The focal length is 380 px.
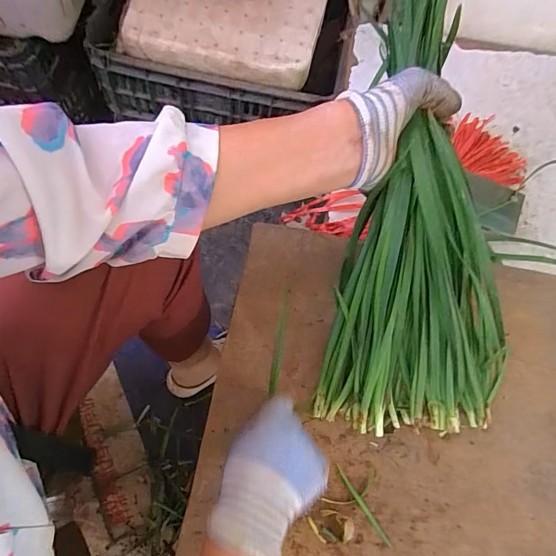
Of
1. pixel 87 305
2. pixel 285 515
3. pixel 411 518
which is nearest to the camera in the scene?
pixel 285 515

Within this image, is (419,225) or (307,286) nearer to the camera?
(419,225)

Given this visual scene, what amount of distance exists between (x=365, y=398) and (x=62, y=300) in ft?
0.97

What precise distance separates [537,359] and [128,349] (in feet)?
2.25

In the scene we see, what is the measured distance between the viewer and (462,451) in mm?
391

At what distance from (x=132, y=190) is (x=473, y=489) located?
16.77 inches

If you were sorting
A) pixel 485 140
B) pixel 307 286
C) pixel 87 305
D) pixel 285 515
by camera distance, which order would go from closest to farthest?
pixel 285 515
pixel 87 305
pixel 307 286
pixel 485 140

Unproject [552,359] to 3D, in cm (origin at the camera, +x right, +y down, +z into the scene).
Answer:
(30.4, 9.7, 44.2)

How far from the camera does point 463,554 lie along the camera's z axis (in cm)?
35.2

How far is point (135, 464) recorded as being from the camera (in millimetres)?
670

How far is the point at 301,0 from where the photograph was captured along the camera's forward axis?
0.77m

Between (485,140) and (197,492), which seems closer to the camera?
(197,492)

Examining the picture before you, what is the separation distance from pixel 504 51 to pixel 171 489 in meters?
1.00

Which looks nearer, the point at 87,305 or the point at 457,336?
the point at 87,305

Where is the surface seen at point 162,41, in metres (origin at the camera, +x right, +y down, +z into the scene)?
(-0.205, -0.392, 0.706)

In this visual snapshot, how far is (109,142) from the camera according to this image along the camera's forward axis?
27.4 centimetres

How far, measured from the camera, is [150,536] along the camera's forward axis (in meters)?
0.62

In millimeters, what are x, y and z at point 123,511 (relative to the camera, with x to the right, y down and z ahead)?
(-304, 456, 641)

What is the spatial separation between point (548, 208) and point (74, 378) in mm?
728

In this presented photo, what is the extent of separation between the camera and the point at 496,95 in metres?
0.73

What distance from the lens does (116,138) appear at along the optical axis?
0.28 metres

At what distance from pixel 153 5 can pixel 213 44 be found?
0.433ft

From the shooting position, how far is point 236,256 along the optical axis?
0.89 metres
